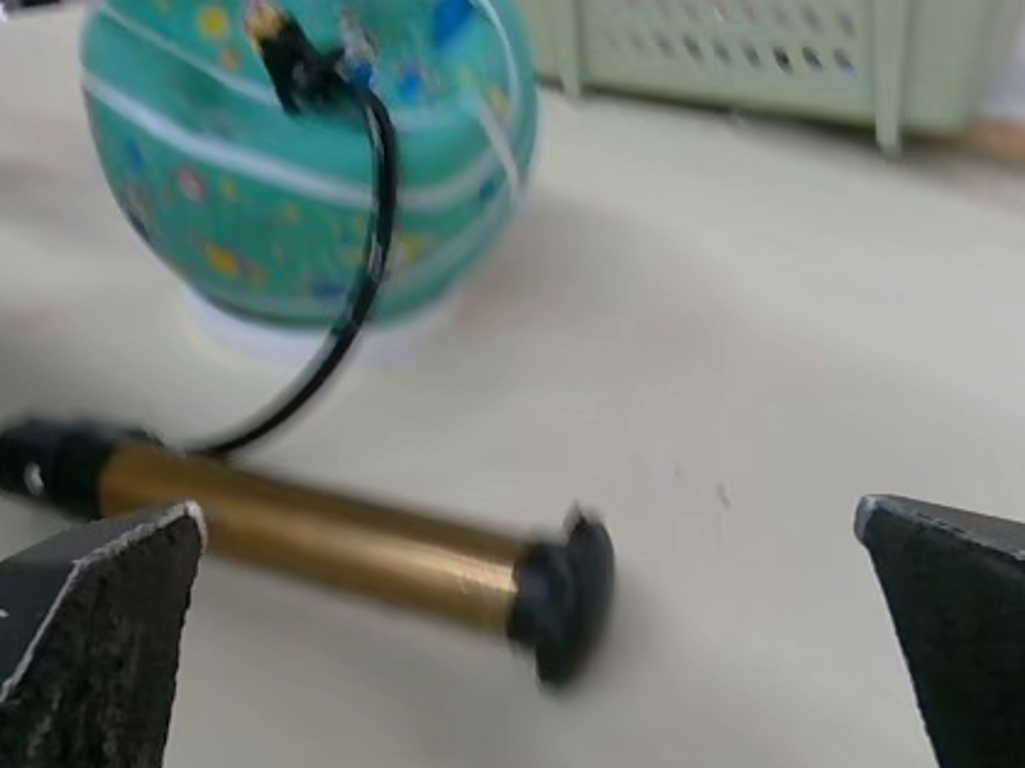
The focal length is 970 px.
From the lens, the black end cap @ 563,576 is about 246 millimetres away.
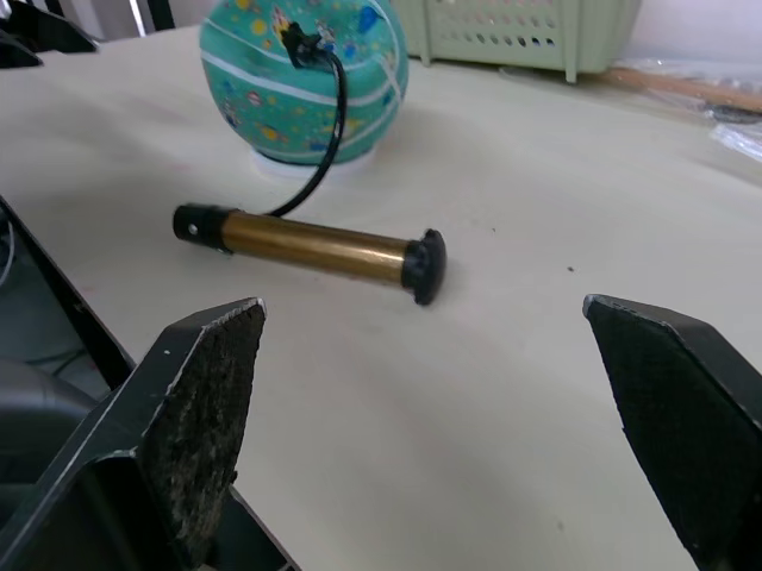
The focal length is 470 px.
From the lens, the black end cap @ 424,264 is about 278 millimetres away.
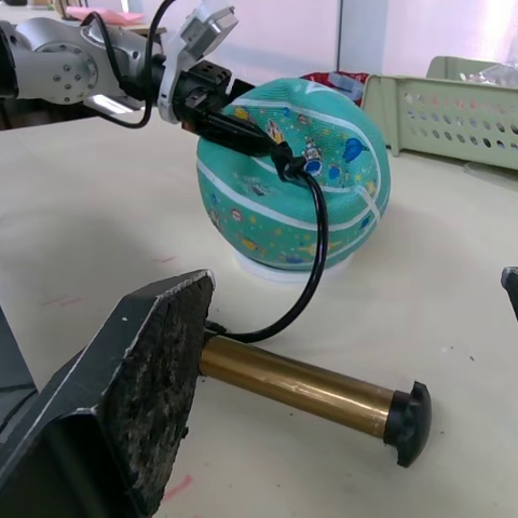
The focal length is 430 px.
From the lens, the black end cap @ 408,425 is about 241 millimetres away.
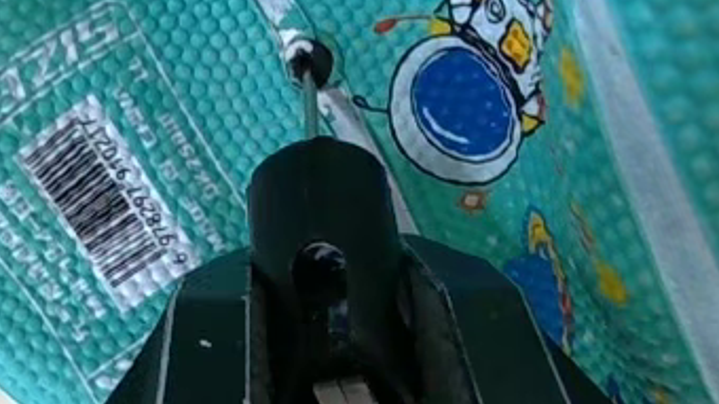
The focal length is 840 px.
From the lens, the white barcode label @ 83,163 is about 117 millimetres away.
